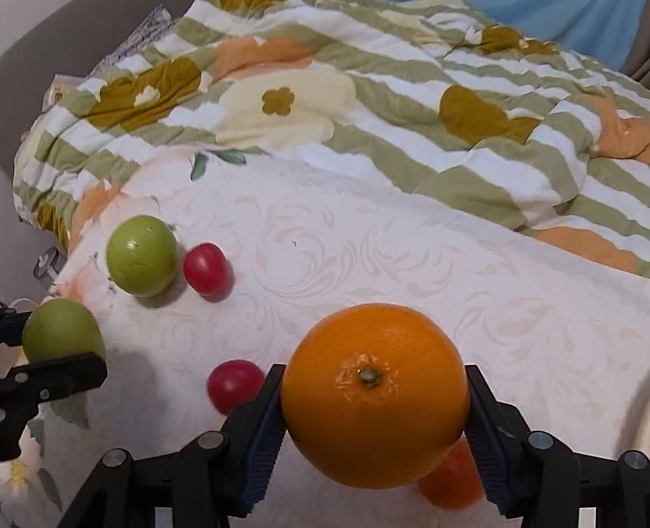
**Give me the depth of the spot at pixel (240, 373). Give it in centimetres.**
16.7 cm.

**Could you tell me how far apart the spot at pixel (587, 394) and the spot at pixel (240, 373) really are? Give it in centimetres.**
19.8 cm.

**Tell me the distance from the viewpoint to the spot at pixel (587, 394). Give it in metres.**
0.147 m.

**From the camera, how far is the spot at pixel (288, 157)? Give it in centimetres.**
55.2 cm.

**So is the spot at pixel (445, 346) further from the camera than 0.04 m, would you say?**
Yes.

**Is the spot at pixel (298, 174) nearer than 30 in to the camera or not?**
Yes.

